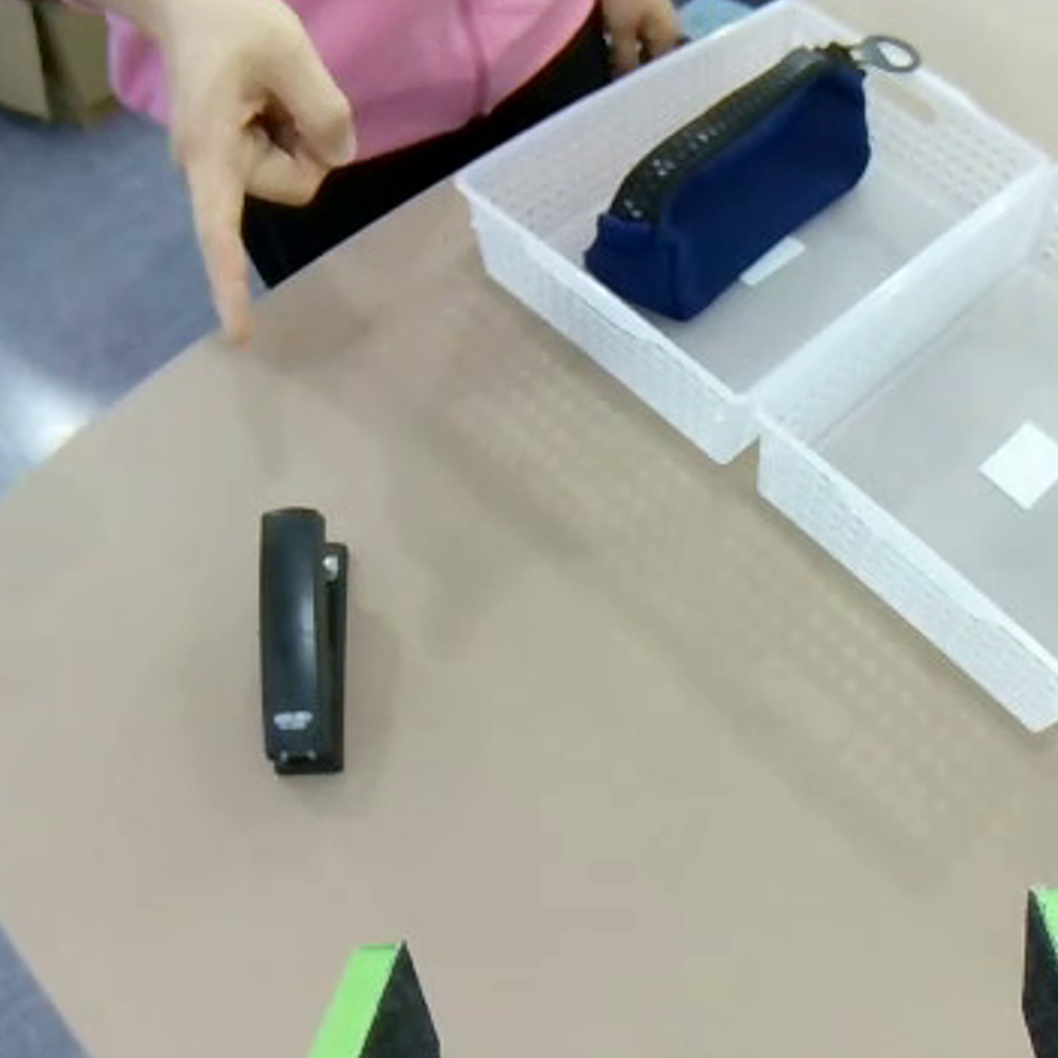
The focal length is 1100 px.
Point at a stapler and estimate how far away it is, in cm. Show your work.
Position in the image: (299, 643)
Opposite edges: (304, 510), (304, 773)
Apparent size = 773 - 510 = 263 px
Real size ≈ 12.0 cm
Depth = focal length · real size / apparent size = 1100 · 12.0 / 263 = 50.2 cm
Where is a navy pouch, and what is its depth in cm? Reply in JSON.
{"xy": [733, 179], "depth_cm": 58.0}
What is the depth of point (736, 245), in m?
0.611
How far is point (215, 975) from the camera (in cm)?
45.4
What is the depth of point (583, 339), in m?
0.585
